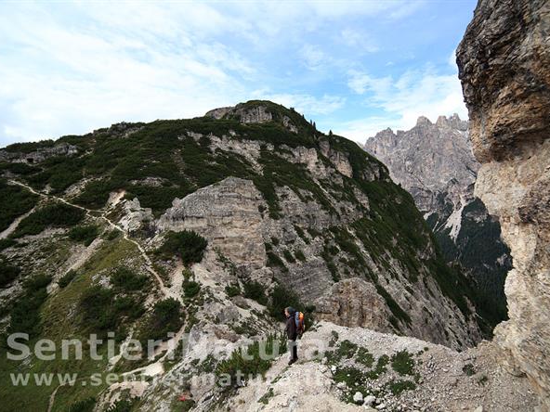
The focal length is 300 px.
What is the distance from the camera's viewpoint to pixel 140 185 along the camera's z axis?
46.0 m

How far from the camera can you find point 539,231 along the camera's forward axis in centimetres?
828

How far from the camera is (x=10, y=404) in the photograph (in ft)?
61.8

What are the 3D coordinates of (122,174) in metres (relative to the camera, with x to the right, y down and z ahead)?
(-24.51, -5.01, 48.55)

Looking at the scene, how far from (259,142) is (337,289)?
5390 centimetres

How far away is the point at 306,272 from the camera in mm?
41142

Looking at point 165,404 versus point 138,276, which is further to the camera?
point 138,276

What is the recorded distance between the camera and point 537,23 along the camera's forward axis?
7843 mm

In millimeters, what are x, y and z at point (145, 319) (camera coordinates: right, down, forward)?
(-10122, 8918, 23583)

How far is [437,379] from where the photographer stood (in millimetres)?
12098

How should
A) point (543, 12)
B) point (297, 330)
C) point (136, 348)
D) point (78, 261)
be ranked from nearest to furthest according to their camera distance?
point (543, 12) < point (297, 330) < point (136, 348) < point (78, 261)

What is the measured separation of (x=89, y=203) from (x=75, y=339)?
997 inches

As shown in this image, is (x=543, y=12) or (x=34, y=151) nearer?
(x=543, y=12)

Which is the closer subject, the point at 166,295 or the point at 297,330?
the point at 297,330

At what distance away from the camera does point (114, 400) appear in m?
17.1

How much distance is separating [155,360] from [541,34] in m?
24.7

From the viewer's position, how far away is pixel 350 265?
163 feet

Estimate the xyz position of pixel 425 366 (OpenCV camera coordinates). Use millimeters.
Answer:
(6674, 7158, 12884)

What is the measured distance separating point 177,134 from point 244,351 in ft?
203

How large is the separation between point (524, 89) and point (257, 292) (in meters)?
27.5

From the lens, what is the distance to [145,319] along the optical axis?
23.6 meters

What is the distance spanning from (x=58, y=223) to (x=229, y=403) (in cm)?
3621

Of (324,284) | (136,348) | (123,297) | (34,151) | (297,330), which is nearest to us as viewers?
(297,330)
